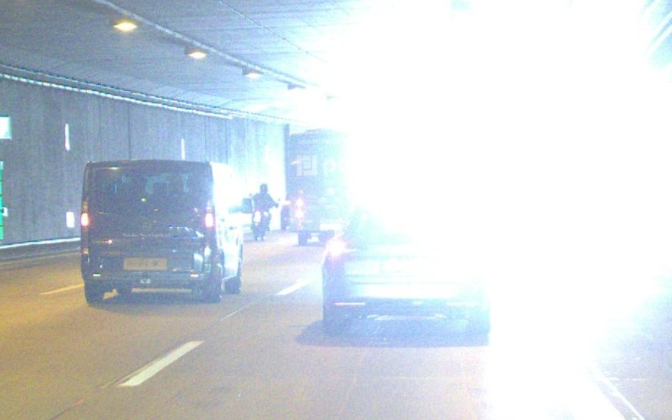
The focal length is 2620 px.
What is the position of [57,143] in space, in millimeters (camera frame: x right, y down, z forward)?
(-7131, -1694, 67195)

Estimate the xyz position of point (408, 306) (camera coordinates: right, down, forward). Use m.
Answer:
(0.73, 0.97, 26.41)

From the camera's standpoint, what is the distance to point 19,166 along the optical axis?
62634mm

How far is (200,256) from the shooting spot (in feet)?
112

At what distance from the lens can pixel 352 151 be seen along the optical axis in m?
71.0

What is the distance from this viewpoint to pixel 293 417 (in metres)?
17.7

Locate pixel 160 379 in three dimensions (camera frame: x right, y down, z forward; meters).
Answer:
(-1.40, 1.35, 20.99)

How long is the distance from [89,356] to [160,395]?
190 inches

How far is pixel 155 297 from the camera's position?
3427 cm

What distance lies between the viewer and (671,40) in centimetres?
5808

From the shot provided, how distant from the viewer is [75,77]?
69.8 meters

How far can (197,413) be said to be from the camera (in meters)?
17.8

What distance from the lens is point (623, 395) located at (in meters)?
19.7
